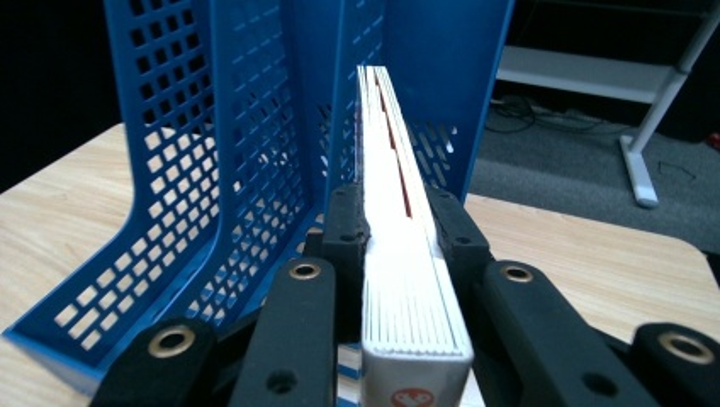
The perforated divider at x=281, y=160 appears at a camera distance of 34.2 cm.
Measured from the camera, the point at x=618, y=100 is 170.4 cm away.
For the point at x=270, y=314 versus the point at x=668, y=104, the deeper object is the point at x=668, y=104.
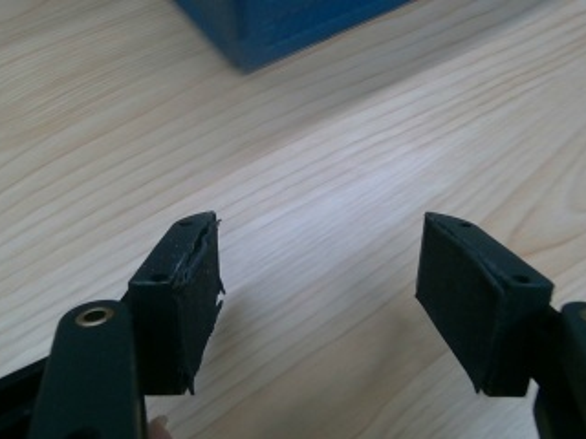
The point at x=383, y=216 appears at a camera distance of 13.2 cm.
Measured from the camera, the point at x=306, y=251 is 12.5 cm away.
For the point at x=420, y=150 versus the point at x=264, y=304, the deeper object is the point at x=420, y=150.
